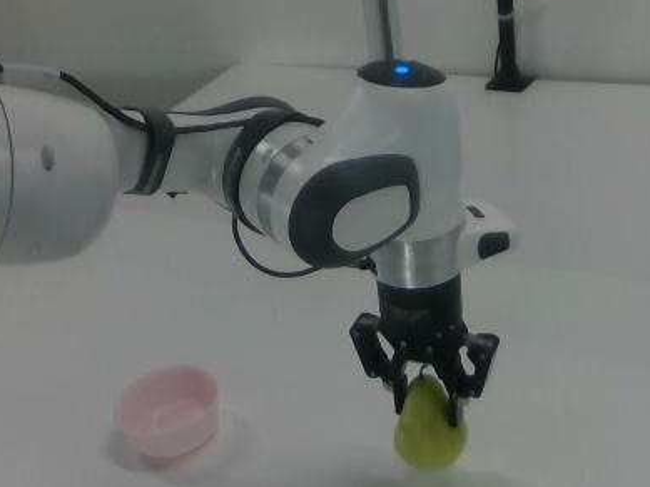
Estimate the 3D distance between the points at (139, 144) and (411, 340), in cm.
31.4
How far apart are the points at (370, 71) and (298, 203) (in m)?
0.122
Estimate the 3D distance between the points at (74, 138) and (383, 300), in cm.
35.1
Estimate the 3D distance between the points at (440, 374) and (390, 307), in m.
0.091
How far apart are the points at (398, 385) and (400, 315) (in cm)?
11.5
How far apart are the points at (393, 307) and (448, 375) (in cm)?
9.4
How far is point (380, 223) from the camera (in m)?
0.761
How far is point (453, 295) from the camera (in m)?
0.878
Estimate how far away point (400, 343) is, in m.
0.922
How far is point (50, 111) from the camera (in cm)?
60.5
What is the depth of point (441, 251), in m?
0.833
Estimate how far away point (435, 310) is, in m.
0.872
